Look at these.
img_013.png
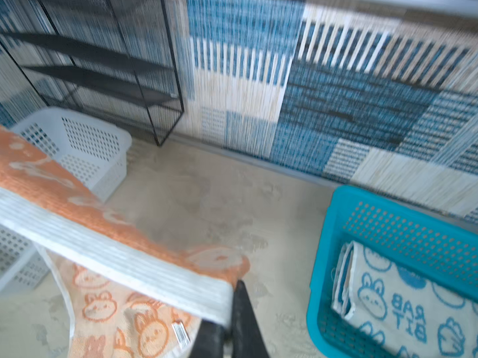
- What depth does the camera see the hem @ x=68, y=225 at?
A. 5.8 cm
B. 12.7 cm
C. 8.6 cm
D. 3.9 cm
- C.
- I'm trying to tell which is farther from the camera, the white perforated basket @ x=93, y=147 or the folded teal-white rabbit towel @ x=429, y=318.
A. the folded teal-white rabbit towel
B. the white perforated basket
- B.
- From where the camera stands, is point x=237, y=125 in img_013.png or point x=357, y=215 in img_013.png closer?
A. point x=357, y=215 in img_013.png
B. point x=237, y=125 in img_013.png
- A.
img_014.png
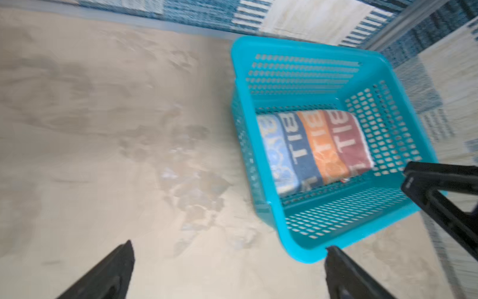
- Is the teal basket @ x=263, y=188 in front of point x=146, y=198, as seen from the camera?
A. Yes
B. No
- A.
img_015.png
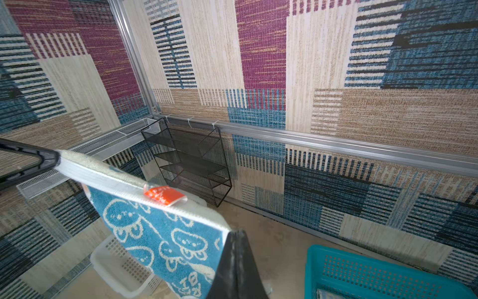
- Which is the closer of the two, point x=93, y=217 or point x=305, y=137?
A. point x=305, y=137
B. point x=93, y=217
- A.
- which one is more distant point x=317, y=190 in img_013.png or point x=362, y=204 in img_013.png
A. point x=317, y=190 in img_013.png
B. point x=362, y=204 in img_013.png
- A.
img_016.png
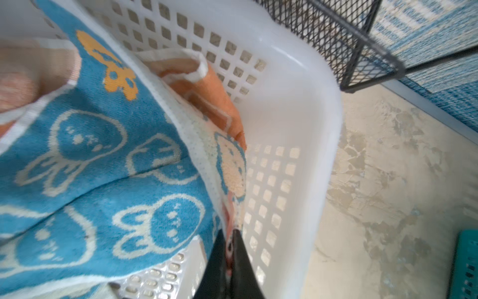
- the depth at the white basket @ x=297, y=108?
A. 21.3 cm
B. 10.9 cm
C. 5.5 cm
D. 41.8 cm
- B.
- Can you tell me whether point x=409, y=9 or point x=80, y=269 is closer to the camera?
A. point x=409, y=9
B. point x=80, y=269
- B.
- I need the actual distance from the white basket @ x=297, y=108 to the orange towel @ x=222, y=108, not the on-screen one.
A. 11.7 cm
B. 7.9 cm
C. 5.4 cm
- C.
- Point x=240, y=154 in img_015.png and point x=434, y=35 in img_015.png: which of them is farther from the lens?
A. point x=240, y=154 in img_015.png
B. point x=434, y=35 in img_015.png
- A.
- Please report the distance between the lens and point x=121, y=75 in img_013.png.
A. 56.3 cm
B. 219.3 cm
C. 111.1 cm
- A.
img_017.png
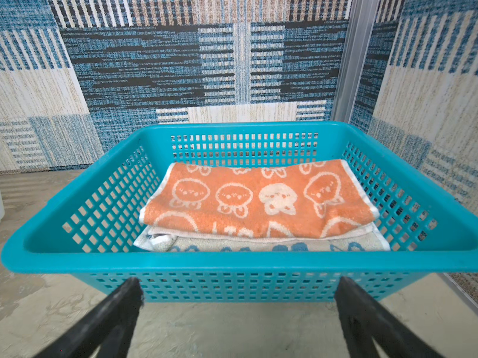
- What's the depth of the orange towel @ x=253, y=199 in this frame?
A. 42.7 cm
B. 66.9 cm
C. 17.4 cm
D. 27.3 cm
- D.
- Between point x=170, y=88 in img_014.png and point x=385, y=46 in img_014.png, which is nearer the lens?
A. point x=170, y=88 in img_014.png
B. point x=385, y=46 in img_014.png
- A.
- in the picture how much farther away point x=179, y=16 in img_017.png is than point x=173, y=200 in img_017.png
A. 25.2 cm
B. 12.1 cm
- B.
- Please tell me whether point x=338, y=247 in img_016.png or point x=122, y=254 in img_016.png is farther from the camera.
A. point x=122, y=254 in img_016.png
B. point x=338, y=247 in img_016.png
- B.
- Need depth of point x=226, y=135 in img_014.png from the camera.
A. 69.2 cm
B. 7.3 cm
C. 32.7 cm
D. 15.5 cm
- C.
